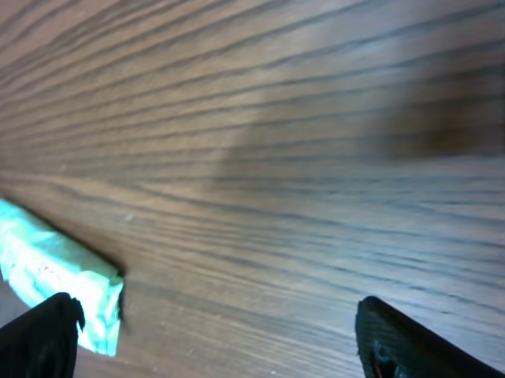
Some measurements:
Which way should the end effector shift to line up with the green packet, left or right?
Left!
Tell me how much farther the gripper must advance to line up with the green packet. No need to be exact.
115 millimetres more.
